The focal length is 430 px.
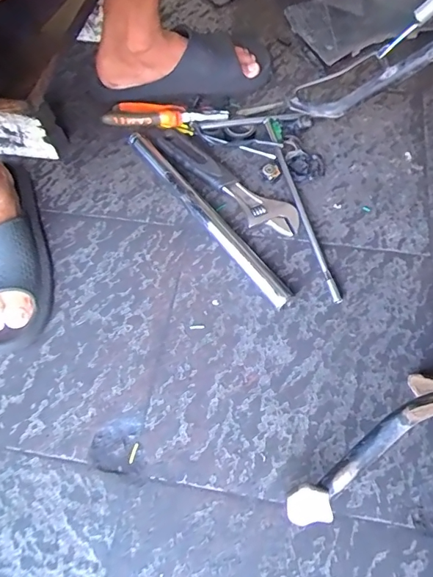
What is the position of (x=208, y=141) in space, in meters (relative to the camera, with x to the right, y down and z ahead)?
(-0.012, -0.210, 0.610)

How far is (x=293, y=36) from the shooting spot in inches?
28.25

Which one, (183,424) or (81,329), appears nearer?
(183,424)

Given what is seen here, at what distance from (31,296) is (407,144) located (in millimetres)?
539

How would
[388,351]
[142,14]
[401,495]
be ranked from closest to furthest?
[401,495]
[388,351]
[142,14]

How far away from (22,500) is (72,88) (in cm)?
60.6

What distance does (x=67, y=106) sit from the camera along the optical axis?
688mm

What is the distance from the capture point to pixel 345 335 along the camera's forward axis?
0.478m

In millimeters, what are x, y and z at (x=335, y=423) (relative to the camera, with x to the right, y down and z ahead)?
(121, 138, 434)

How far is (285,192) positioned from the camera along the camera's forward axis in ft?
1.886

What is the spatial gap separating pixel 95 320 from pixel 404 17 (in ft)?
2.344

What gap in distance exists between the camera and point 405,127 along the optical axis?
0.618 metres

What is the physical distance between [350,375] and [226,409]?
0.138m

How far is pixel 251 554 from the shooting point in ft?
1.271

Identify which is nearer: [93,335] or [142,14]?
[93,335]

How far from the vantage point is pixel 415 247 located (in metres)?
0.525

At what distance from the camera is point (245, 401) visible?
450 mm

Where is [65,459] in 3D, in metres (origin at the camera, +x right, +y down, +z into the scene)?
(-0.152, 0.173, 0.431)

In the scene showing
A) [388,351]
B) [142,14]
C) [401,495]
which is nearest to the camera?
[401,495]

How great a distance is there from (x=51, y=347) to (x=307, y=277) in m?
0.310

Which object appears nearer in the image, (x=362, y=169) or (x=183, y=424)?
(x=183, y=424)

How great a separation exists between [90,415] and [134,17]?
0.506 meters

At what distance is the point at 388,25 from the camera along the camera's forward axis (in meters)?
0.711
